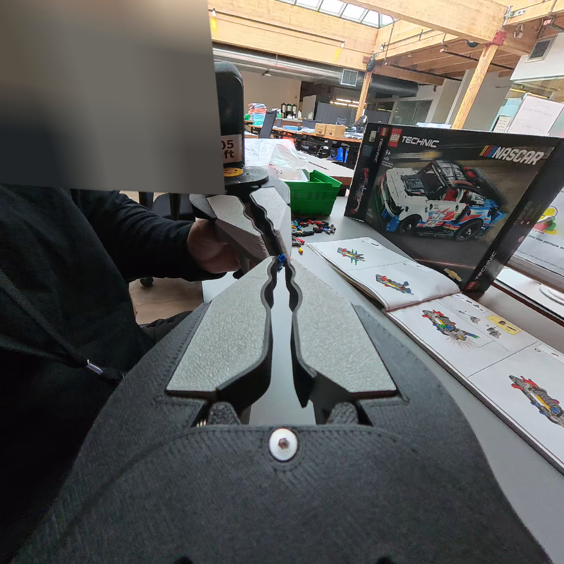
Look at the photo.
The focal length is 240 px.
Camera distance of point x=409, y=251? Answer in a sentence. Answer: The depth of point x=409, y=251 is 23 inches.
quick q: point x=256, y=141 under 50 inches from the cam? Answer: Yes.
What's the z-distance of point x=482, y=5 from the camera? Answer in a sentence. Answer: The z-distance from the camera to point x=482, y=5 is 171 inches.
